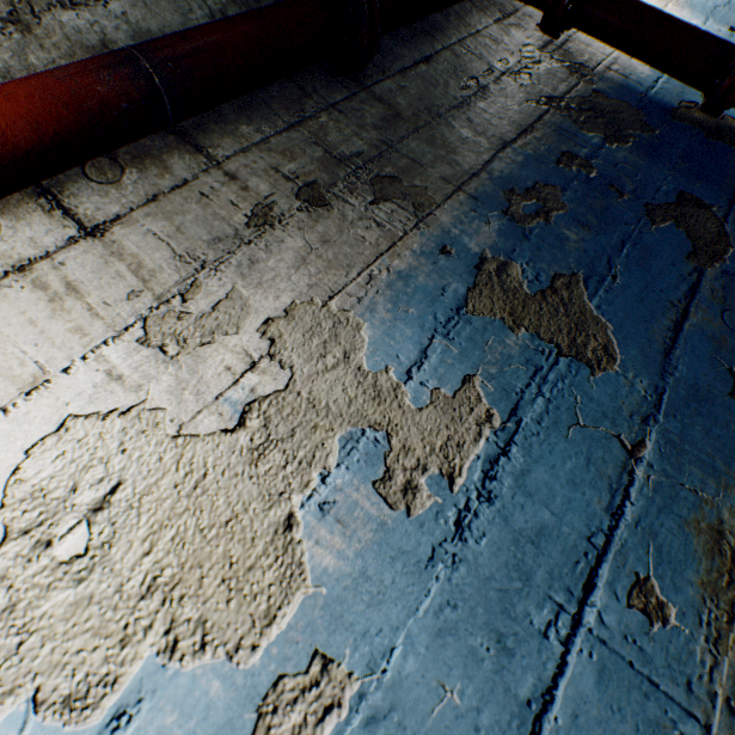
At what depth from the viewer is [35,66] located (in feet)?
3.85

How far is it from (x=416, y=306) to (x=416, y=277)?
121 millimetres

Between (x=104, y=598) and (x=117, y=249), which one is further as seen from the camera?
(x=117, y=249)

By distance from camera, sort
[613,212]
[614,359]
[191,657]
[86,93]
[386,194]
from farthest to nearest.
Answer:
[613,212]
[386,194]
[614,359]
[86,93]
[191,657]

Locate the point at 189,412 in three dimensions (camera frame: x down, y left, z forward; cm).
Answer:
(11, 44, 95)

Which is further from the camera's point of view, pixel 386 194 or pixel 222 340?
pixel 386 194

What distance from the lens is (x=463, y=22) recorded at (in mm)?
2241

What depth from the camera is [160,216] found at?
47.9 inches

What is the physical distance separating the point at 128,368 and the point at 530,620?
3.72ft

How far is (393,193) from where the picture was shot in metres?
1.47

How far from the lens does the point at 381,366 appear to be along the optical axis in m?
1.10

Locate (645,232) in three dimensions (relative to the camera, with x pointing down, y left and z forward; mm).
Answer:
(-572, -1177, 1613)

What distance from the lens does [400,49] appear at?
1.95 metres

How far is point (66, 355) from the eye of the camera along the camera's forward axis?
97 cm

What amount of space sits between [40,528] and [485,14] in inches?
129

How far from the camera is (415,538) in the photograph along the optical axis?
90 centimetres

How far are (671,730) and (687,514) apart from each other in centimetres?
49

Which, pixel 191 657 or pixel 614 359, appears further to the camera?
pixel 614 359

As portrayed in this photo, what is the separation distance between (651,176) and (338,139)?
4.96 ft

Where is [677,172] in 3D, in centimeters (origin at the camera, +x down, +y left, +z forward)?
(-97, -153, 189)

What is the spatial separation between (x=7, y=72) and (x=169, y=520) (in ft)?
4.64

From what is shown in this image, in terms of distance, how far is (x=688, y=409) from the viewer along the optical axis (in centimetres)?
121

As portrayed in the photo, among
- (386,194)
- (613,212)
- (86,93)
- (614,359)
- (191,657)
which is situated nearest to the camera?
(191,657)
